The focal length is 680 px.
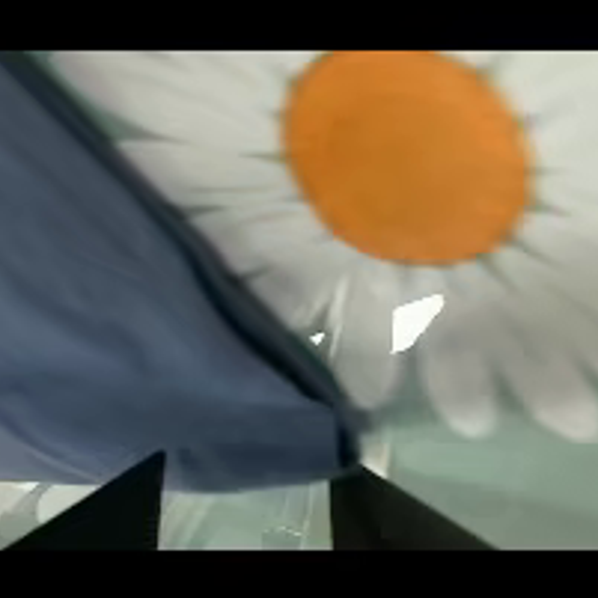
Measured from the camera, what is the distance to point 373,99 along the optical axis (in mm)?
113

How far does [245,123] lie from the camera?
12.5cm

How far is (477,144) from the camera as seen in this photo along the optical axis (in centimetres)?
11.3

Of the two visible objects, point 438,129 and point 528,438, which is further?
point 528,438

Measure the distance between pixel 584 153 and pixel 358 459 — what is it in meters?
0.110

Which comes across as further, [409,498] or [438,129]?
[409,498]

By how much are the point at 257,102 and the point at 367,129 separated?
2.0 centimetres

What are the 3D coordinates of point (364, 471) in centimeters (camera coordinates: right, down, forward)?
(1.7, 4.5, 17.6)

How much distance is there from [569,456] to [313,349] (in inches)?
2.47

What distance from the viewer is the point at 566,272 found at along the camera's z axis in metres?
0.125

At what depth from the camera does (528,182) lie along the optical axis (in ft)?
0.376

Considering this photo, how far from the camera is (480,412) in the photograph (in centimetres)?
15.9

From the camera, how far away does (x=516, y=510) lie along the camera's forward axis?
0.182 m

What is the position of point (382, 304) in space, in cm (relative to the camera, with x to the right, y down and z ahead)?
(1.7, 0.1, 14.6)

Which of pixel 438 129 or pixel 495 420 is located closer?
pixel 438 129

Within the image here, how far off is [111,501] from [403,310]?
0.253ft

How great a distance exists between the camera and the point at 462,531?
0.142m

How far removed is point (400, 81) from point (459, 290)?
0.044m

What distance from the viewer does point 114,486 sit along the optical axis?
0.519 feet

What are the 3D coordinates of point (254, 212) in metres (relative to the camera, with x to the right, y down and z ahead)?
(-0.009, -0.018, 0.140)
